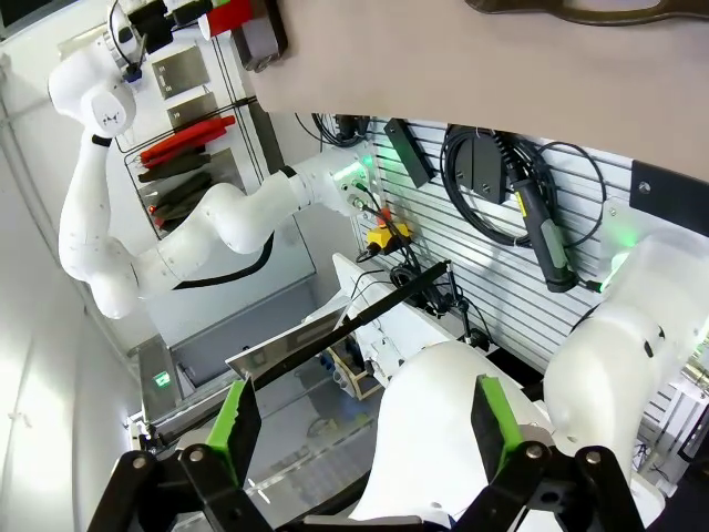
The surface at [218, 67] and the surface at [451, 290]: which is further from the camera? the surface at [218, 67]
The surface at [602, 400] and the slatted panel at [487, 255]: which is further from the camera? the slatted panel at [487, 255]
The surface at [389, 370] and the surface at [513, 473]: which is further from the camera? the surface at [389, 370]
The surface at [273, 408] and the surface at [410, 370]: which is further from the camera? the surface at [273, 408]
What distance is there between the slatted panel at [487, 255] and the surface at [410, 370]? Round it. 50 cm
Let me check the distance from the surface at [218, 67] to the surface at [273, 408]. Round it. 387 cm
